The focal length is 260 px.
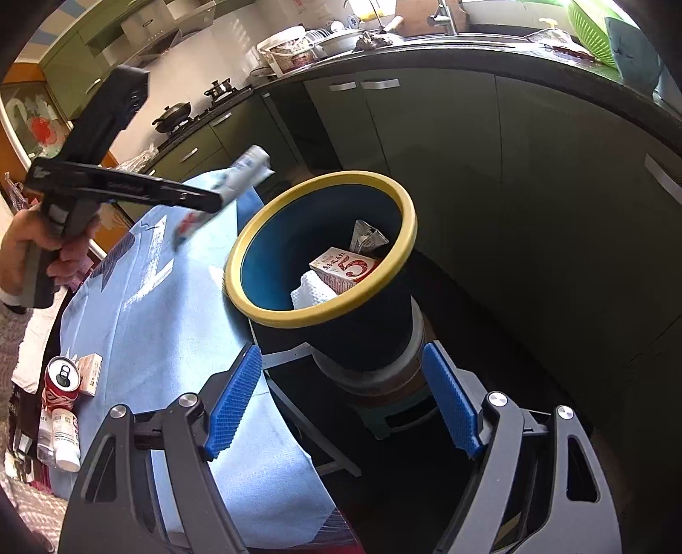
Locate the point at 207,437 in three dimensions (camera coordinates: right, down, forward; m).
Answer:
(-0.039, 0.046, 0.060)

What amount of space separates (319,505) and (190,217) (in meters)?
0.317

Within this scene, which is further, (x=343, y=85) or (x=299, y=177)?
(x=299, y=177)

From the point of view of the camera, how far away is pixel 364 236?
366 millimetres

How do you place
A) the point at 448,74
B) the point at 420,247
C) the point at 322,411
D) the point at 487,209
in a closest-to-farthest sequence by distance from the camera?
the point at 448,74 → the point at 487,209 → the point at 322,411 → the point at 420,247

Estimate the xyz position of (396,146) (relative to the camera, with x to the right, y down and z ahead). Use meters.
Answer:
(0.154, -0.358, 0.622)

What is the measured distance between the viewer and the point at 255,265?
0.347 meters

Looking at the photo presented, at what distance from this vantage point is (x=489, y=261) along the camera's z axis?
1.906ft

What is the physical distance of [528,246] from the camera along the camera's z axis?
41.5 centimetres

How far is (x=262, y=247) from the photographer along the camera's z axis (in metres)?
0.362

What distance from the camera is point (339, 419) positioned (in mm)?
752

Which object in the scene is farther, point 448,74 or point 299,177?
point 299,177

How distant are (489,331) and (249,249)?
737 millimetres

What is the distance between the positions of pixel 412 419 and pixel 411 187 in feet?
2.159

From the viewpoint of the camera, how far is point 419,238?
0.895 meters

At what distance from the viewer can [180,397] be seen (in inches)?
2.76

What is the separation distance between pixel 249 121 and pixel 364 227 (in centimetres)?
166.2

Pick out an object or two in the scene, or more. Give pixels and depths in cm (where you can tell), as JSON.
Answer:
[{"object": "crumpled paper towel", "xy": [311, 290], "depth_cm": 32.2}, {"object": "red can", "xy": [62, 379]}, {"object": "red-and-white carton", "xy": [348, 269], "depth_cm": 34.9}, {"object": "folded wrapper", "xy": [367, 237], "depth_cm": 36.4}]
